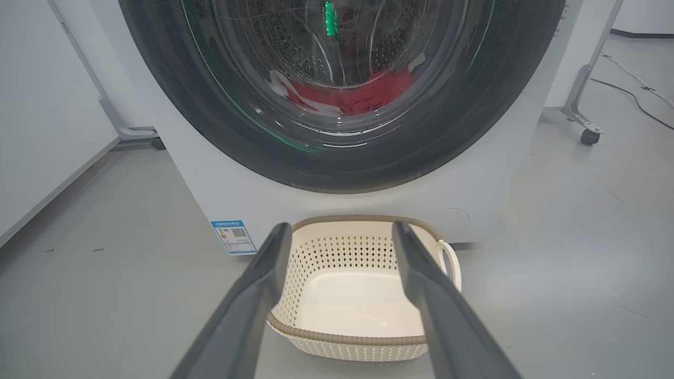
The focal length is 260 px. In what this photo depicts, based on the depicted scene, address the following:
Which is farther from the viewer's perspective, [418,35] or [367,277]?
[367,277]

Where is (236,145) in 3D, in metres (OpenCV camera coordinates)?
(-0.151, -0.080, 0.371)

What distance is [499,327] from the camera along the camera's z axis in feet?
1.484

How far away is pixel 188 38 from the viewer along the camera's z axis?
306 mm

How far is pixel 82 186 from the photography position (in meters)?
0.868

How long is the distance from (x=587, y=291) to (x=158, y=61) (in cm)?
81.0

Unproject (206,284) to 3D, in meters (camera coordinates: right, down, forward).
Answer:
(-0.291, 0.183, 0.553)

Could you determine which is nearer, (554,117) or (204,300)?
(204,300)

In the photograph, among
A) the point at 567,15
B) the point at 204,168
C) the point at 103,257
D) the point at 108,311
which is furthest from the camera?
the point at 103,257

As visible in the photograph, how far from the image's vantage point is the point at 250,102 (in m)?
0.362

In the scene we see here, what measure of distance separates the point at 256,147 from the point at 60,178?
2.650 ft

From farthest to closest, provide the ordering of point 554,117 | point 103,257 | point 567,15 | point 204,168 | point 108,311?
point 554,117 > point 103,257 > point 108,311 > point 204,168 > point 567,15

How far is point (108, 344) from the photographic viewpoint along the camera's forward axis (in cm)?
45.9

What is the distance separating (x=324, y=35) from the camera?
38.1 centimetres

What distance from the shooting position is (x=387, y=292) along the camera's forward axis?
0.507 metres

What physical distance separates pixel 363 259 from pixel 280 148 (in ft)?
0.938

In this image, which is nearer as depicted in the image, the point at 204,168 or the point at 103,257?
the point at 204,168

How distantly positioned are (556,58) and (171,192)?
0.969 metres

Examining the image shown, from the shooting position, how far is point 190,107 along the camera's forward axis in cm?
34.2

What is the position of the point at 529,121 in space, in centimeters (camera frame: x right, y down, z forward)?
(28.3, -11.8, 38.1)

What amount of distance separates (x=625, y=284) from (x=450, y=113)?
1.739 feet

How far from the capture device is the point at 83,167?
80.7 cm

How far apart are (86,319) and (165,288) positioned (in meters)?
0.158
